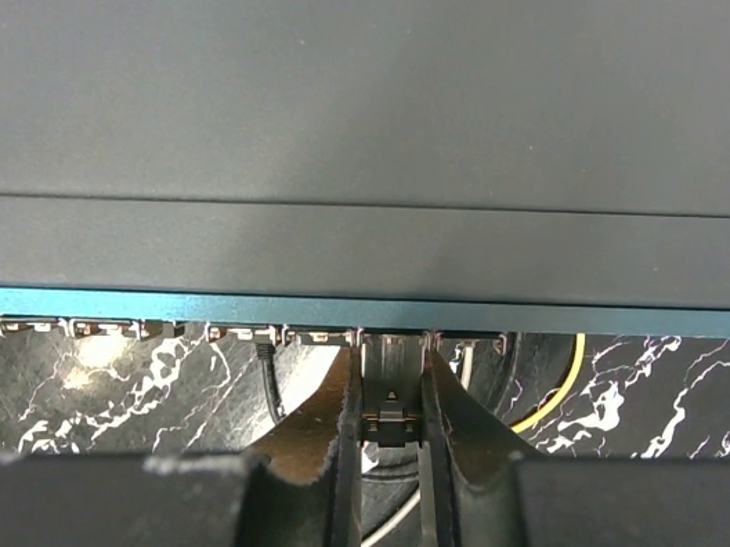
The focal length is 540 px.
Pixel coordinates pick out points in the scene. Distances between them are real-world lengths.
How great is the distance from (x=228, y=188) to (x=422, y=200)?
0.033 metres

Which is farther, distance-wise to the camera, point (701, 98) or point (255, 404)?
point (255, 404)

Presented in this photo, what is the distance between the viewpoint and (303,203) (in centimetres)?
9.3

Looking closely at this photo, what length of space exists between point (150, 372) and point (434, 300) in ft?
1.268

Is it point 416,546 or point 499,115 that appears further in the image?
point 416,546

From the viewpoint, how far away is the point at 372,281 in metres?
0.093

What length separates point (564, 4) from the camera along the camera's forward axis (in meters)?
0.087

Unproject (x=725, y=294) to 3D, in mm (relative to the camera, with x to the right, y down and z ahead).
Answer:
(62, 4, 89)

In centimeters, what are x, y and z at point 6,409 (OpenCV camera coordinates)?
(-27.9, 10.6, 43.4)

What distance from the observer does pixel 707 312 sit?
89mm

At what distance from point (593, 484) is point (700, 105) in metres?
0.080

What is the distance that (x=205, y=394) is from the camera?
1.403 feet

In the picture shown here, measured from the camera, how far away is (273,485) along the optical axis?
42 millimetres

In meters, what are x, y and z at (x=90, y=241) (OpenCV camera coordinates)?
(-0.047, -0.006, 0.095)

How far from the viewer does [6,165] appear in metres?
0.095

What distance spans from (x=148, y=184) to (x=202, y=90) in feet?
0.060

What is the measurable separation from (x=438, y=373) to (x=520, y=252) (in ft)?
0.125

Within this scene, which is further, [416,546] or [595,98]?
[416,546]

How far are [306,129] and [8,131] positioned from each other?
0.165 ft

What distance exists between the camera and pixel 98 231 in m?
0.095

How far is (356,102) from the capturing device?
0.297 ft
